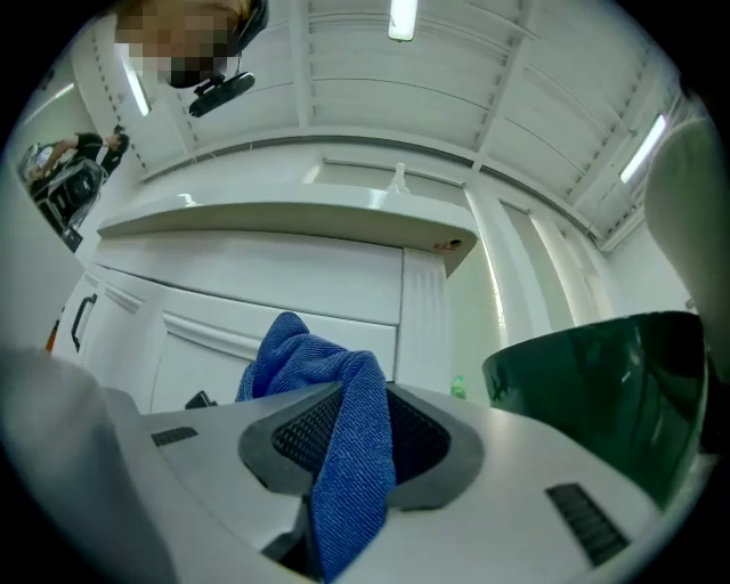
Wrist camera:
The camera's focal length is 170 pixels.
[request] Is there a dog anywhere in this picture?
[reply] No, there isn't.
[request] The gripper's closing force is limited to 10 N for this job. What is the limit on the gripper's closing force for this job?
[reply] 10 N
[request] How far from the camera would you say the cloth at 326,376 is?
[reply] 0.104 m.
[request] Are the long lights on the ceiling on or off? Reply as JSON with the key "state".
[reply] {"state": "on"}
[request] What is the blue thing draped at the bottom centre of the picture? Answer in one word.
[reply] Cloth
[request] Who's farther from the camera here, point 408,238 or point 323,440?
[reply] Point 408,238.
[request] Say the depth of point 230,380.
[reply] 0.117 m.
